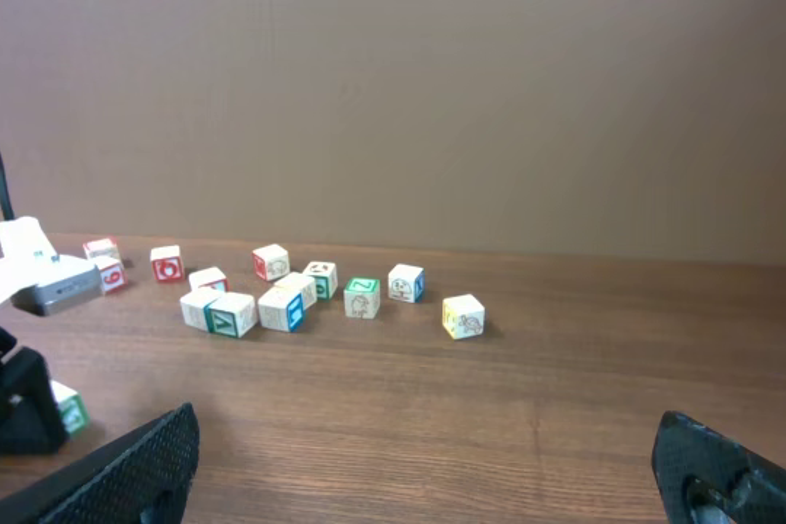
For an arm entering from the left edge of the camera's view, which of the teal-printed cube located at 73,412 or the small pale cube located at 465,312 is first in line?
the teal-printed cube
From the viewpoint of someone facing the lens, which side is the teal-printed cube located at 73,412 on when compared to the small pale cube located at 465,312, left or right?
right
